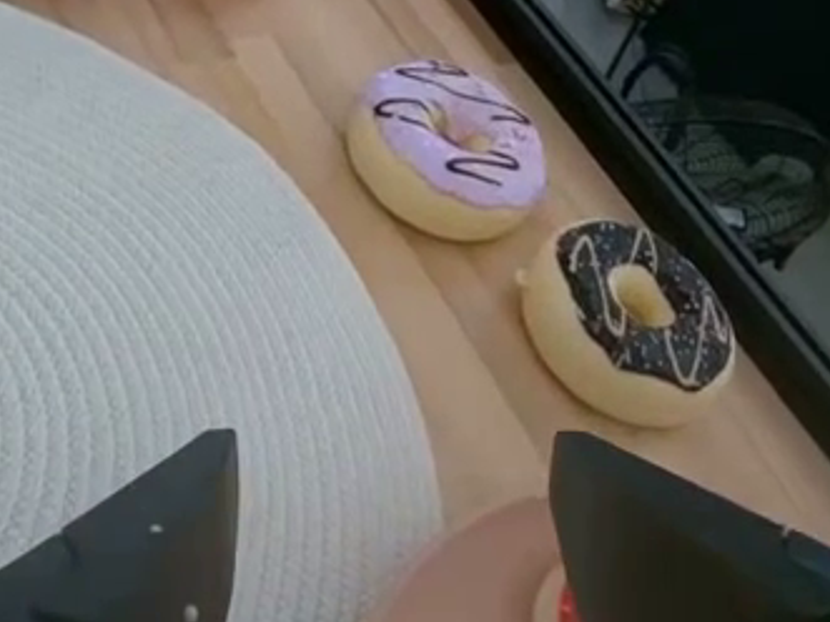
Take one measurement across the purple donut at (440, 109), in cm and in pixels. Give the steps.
Real span ≈ 7.6 cm
Edges: (389, 68), (535, 202)
Span in the image = √((535 - 389)² + (202 - 68)²) = 198 px
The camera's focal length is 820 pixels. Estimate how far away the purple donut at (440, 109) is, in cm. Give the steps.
Depth = focal length × real span / span in the image = 820 × 7.6 / 198 = 31.5 cm
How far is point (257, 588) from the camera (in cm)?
21.2
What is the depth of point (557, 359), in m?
0.29
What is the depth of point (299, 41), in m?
0.35
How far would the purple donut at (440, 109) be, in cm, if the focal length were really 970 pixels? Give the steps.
Depth = focal length × real span / span in the image = 970 × 7.6 / 198 = 37.2 cm
